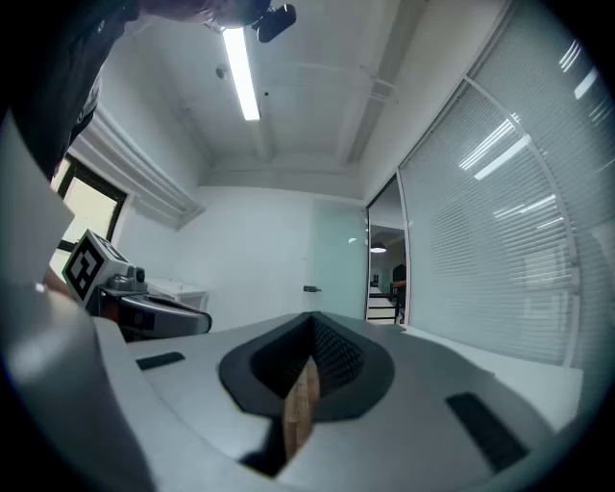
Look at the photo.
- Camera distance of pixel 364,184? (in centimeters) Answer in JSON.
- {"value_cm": 221.7}
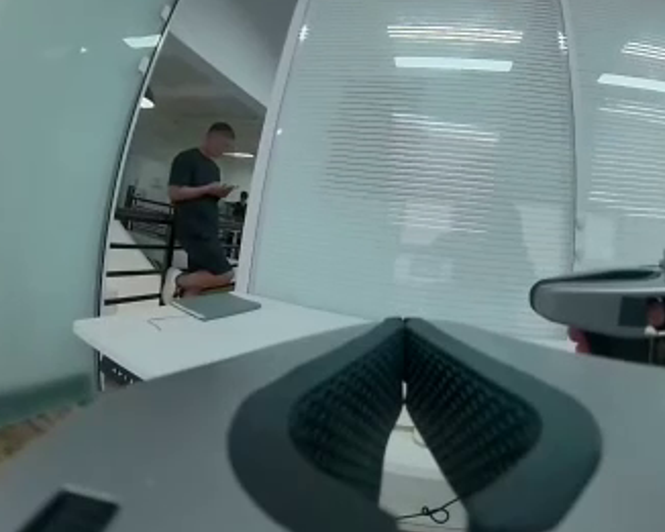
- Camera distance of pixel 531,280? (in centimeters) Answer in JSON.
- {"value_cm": 81.9}
